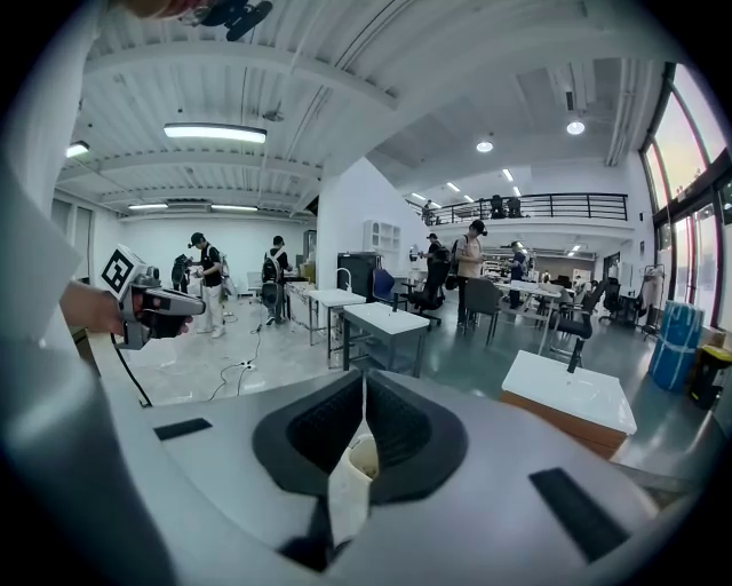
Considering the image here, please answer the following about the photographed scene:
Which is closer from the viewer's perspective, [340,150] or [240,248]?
[340,150]

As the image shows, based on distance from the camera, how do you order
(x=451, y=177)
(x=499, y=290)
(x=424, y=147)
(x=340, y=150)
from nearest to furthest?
1. (x=499, y=290)
2. (x=340, y=150)
3. (x=424, y=147)
4. (x=451, y=177)

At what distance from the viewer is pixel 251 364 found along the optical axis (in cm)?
167.3

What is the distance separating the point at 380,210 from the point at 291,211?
9.359 ft

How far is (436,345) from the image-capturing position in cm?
185.1

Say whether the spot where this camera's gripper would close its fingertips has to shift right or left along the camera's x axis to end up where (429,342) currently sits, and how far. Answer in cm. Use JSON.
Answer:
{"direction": "right", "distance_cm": 72.6}

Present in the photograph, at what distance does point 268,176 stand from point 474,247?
3.930 meters

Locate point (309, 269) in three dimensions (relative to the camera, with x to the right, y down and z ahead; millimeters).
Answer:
(-1182, -384, 3422)

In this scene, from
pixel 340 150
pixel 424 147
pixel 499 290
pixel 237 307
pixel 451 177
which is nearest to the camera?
pixel 499 290

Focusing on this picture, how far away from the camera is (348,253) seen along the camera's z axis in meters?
2.526

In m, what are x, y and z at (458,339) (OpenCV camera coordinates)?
(1.123, 0.633, 1.974)

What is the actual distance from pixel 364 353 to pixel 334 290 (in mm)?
935

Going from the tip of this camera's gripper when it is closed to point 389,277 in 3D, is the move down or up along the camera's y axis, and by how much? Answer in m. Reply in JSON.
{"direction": "up", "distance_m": 0.218}

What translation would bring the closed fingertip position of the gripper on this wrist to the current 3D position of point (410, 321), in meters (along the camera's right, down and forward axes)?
(0.328, 0.193, 1.175)

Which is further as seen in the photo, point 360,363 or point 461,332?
point 461,332

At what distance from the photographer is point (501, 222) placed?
4.582 metres

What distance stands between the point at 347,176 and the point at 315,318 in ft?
9.465

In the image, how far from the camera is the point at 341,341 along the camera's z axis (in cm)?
216.7

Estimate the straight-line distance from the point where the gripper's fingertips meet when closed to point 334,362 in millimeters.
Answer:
2076

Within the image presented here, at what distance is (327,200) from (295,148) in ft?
3.143

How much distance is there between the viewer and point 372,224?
3.694m

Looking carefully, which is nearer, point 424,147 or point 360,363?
point 360,363

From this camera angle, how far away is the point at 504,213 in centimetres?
465.4

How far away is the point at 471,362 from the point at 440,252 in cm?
137.7

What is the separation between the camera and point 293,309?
276.4cm

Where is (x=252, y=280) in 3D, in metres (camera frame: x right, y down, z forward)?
(-3.123, -0.202, 4.209)

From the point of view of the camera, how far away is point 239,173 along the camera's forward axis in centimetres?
257.2
